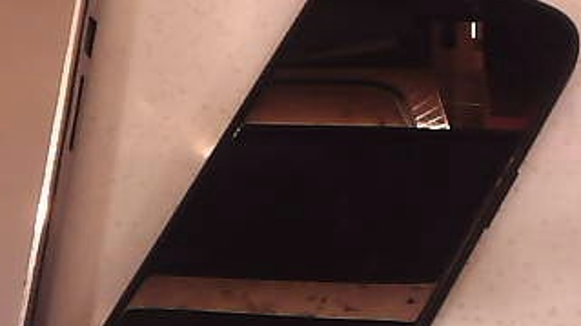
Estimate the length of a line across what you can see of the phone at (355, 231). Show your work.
True size ≈ 7.9 cm
Edges: (217, 145), (448, 290)
Size in the image = sqrt((448 - 217)^2 + (290 - 145)^2) = 273 px
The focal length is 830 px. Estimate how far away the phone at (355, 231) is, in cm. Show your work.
Depth = focal length * true size / size in the image = 830 * 7.9 / 273 = 24.0 cm
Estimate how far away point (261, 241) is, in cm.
23.5
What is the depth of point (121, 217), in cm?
25.7
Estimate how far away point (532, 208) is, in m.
0.231
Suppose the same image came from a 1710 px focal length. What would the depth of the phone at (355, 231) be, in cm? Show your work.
Depth = focal length * true size / size in the image = 1710 * 7.9 / 273 = 49.5 cm
